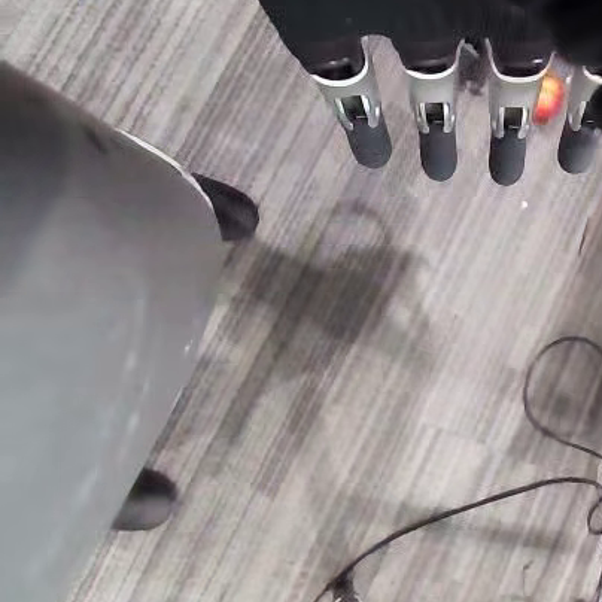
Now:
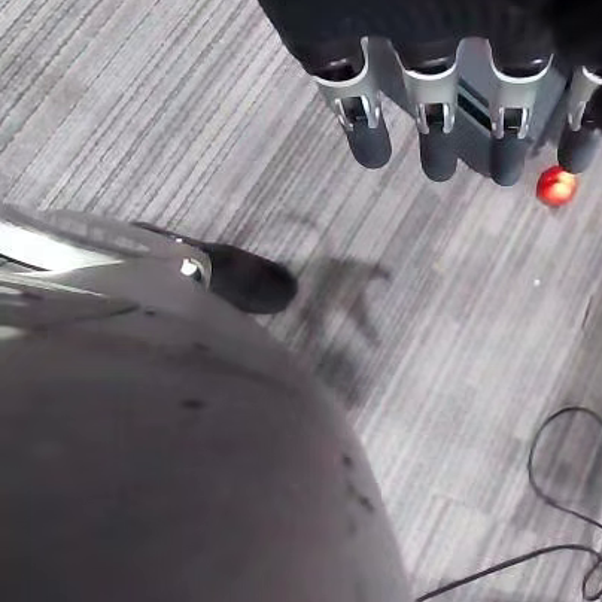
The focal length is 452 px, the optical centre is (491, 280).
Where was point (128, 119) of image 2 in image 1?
[71, 40]
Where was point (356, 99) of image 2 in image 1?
on the gripper
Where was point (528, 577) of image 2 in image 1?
[528, 508]
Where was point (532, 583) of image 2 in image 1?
[533, 514]
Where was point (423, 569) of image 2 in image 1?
[416, 499]
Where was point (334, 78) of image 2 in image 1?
on the gripper
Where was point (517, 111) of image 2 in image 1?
on the gripper
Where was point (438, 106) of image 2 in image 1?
on the gripper
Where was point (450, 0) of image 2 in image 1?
on the gripper
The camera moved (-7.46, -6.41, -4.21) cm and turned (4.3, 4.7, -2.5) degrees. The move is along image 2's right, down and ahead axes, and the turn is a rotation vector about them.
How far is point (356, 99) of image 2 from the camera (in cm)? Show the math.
Match in image 1: it moves with the camera, so can't triangulate
Depth by eye ≈ 13.1 cm
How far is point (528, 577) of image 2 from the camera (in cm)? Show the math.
Match in image 1: (528, 508)
Lens distortion: small
With the camera's turn undone = (528, 508) rotated by (-4.3, -4.7, 2.5) degrees = (480, 552)
Shift in x = 480 - 528 = -48 px
Pixels from centre = 480 - 491 = -11 px
Depth = (focal length · move right - pixels from centre · move ahead) / shift = (452 · (-7.46) - (-11) · (-4.21)) / (-48) = (-3371.92 - 46.31) / (-48) = -3418.23 / (-48) = 71.2 cm
